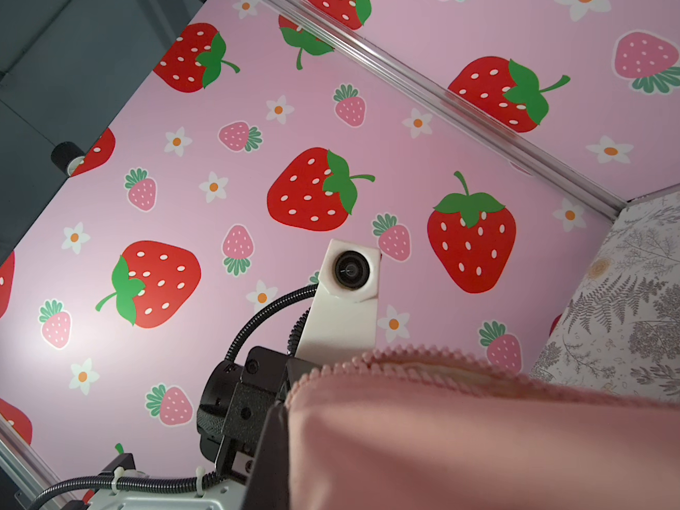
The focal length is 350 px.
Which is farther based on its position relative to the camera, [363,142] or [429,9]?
[363,142]

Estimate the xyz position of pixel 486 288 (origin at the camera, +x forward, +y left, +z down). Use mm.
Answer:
(716, -273, 56)

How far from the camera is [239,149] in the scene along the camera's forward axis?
0.72 meters

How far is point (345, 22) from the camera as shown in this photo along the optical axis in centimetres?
73.1

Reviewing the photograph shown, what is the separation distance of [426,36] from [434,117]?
15.7 centimetres

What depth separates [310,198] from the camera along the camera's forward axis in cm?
71.5

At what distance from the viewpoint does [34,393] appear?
622 mm

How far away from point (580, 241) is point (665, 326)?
30.0cm

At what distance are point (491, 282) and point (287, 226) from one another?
405 mm

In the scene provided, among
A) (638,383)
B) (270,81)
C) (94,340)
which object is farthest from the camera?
(270,81)

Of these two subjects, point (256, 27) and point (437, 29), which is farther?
point (256, 27)

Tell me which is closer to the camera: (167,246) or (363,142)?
(167,246)

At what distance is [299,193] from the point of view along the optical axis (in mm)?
715

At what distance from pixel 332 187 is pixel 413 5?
0.33m

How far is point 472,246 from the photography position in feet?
2.38

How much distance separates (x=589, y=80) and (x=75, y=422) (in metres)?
1.03

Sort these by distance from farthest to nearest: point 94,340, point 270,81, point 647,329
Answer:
point 270,81 > point 94,340 > point 647,329

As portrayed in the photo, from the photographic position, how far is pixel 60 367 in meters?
0.63

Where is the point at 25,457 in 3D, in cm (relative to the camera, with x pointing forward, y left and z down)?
(59.3, 58.4, 35.3)

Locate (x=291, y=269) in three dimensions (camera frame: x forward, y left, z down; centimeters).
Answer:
(69.4, 10.2, 2.5)

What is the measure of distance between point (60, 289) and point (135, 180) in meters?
0.26

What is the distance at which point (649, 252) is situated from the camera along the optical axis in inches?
22.19

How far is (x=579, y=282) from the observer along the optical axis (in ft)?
2.39
